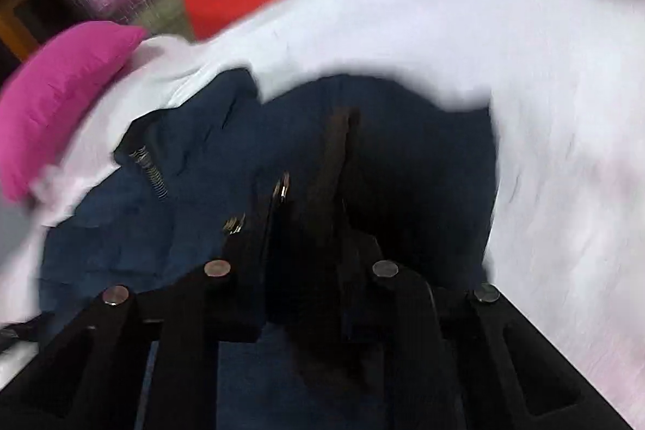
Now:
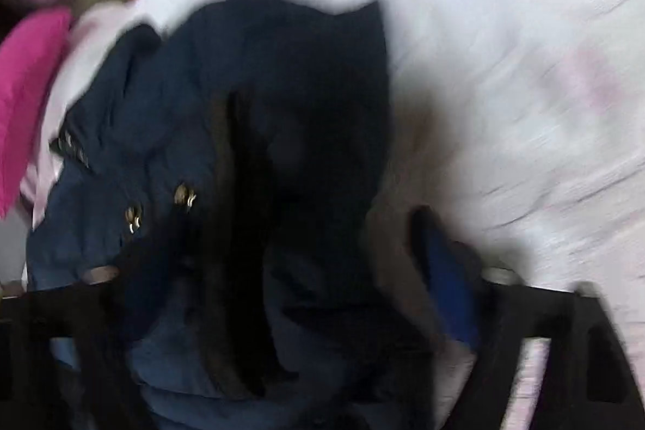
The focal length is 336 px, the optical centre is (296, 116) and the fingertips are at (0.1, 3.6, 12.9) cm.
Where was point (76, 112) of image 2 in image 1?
[160, 129]
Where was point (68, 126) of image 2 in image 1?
[145, 140]
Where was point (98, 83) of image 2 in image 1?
[190, 108]
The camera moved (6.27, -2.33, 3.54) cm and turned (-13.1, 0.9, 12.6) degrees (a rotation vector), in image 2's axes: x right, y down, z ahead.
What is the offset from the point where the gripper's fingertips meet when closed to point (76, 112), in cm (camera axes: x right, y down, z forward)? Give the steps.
Same point in image 1: (160, 129)
Lens distortion: too large to triangulate
Depth: about 25.1 cm
Right of the camera: about -19.5 cm
Down from the camera: about -0.3 cm
From the fingertips = (right, down, depth) - fingertips = (-19.5, -0.3, 25.1) - (0.1, 3.6, 12.9) = (-19.6, -3.9, 12.2) cm
Between the fingers? no
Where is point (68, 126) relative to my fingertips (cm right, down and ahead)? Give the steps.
Same point in image 1: (145, 140)
Lens distortion: too large to triangulate
Depth: about 25.1 cm
Right of the camera: about -20.5 cm
Down from the camera: about 0.9 cm
From the fingertips = (right, down, depth) - fingertips = (-20.5, 0.9, 25.1) - (0.1, 3.6, 12.9) = (-20.6, -2.7, 12.2) cm
Between the fingers? no
